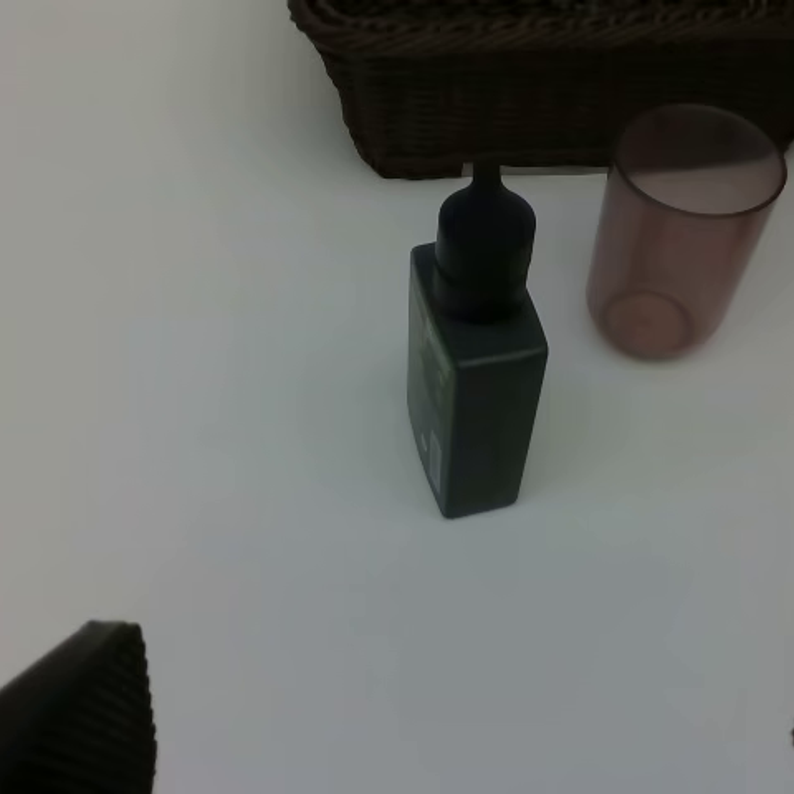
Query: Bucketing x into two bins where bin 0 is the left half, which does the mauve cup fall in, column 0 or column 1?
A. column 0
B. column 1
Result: B
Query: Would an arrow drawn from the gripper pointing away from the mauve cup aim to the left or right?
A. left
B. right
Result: A
